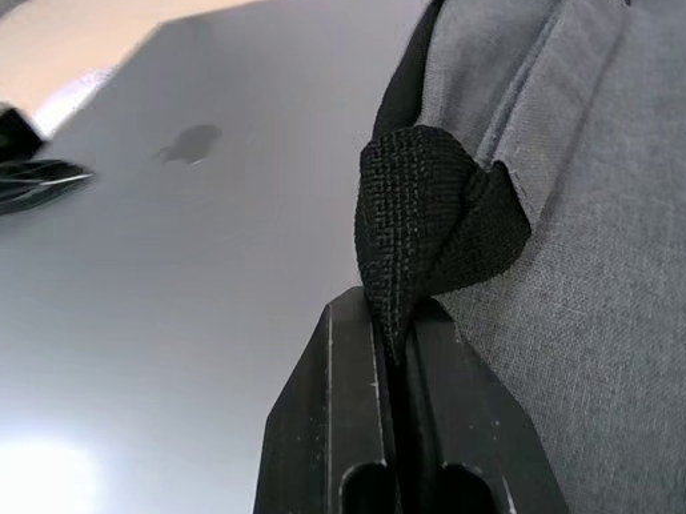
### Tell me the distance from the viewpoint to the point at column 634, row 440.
Depth: 0.091 meters.

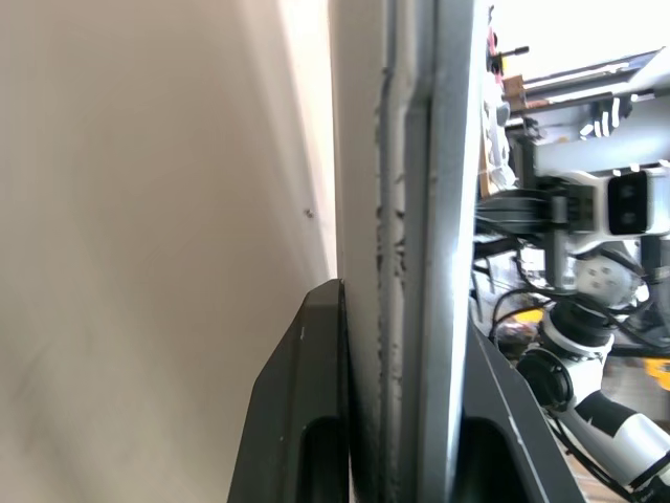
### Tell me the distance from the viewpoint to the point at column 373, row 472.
Depth: 0.063 meters.

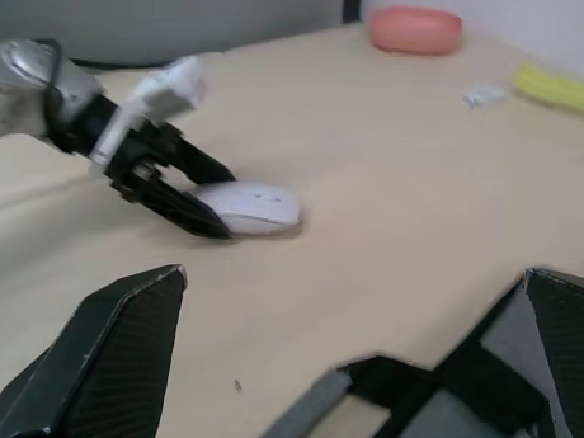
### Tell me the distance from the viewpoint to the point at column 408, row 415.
Depth: 0.235 meters.

